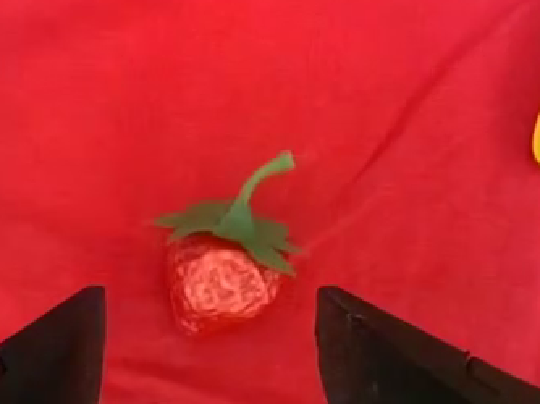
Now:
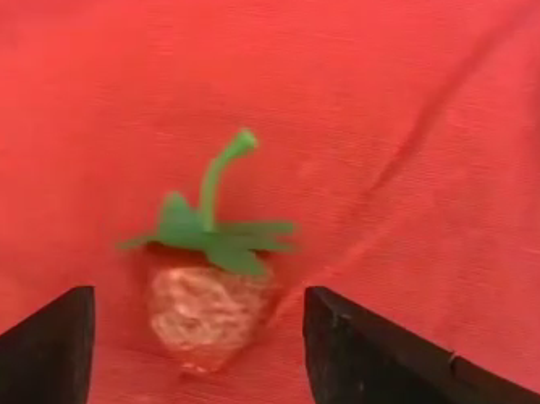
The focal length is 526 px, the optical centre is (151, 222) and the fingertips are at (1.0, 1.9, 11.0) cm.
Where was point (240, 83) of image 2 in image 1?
[255, 87]
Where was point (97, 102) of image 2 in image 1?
[138, 101]
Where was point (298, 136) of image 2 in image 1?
[301, 130]
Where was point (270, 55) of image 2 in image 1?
[281, 64]
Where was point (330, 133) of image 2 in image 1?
[327, 126]
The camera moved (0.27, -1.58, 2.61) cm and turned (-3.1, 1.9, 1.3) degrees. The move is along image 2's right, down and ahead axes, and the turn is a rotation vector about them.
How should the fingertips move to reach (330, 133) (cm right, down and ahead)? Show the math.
Same point in image 1: (327, 126)
Lens distortion: small
Without the rotation = (327, 126) rotated by (3.1, -1.9, -1.3) degrees = (307, 94)
Disparity in y = 94 − 133 = -39 px
Pixels from centre = 94 − 222 = -128 px
Depth = (focal length × move down − pixels from centre × move ahead) ÷ disparity = (526 × (-1.58) − (-128) × 2.61) ÷ (-39) = (-831.08 − (-334.08)) ÷ (-39) = -497 ÷ (-39) = 12.7 cm
Right of the camera = (x − centre x) × depth ÷ focal length = (330 − 151) × 12.7 ÷ 526 = 4.3 cm
Down from the camera = (y − centre y) × depth ÷ focal length = (133 − 222) × 12.7 ÷ 526 = -2.1 cm
Offset = (right, down, depth) − fingertips = (4.3, -2.1, 12.7) − (1.0, 1.9, 11.0) = (3.3, -4.0, 1.7) cm
Between the fingers? no
